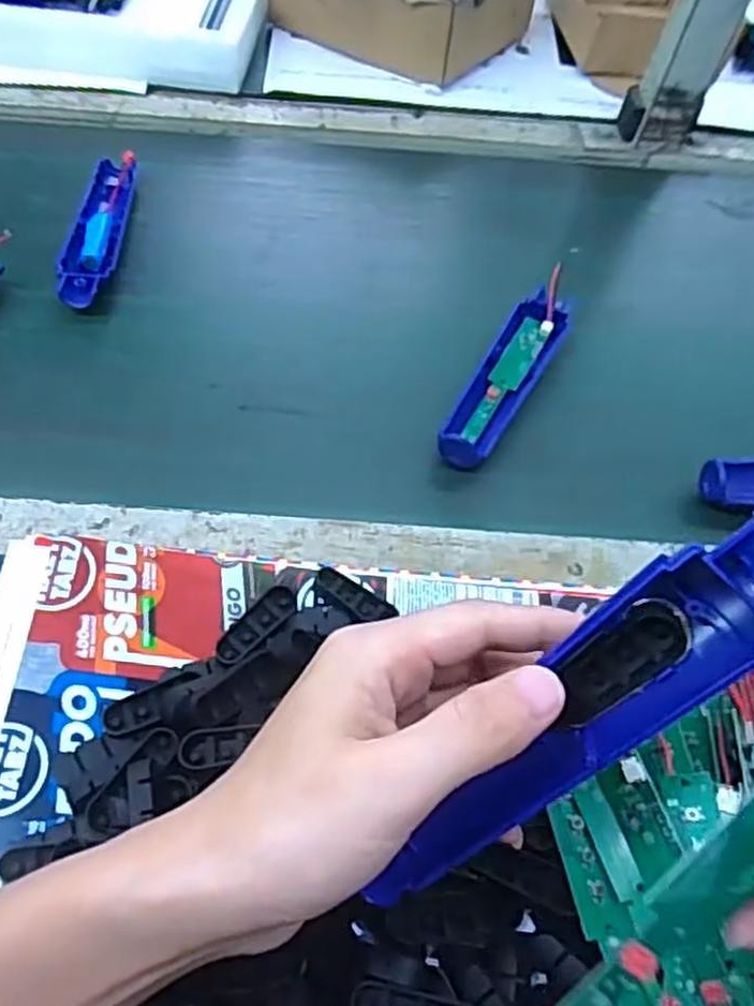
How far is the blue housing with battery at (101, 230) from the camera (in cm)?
57.9
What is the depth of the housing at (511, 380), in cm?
51.3
